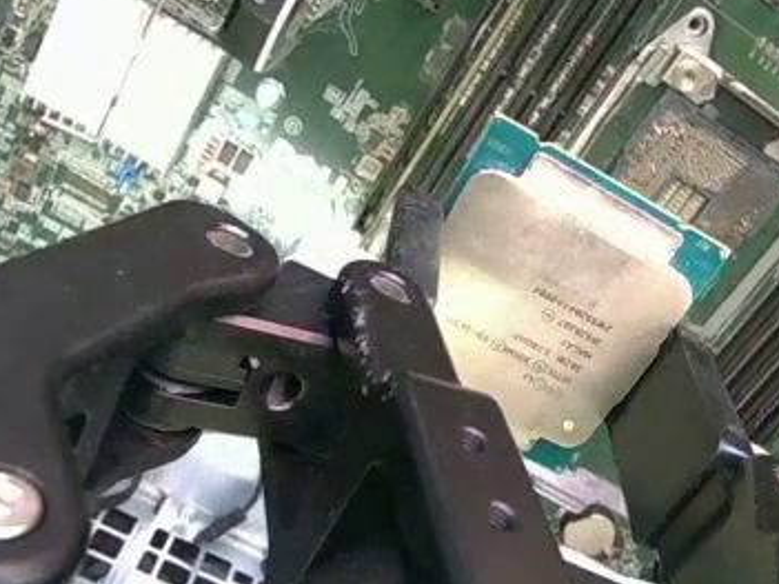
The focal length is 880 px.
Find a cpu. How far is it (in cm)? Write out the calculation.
Pixel: (560, 320)
Edge pixels: (440, 236), (650, 360)
Size in pixels = √((650 - 440)² + (360 - 236)²) = 244 px
Real size ≈ 4.1 cm
Distance from the camera = focal length × real size / size in pixels = 880 × 4.1 / 244 = 14.8 cm
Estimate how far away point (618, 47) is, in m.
0.251
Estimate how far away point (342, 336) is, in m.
0.103
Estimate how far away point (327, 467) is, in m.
0.102
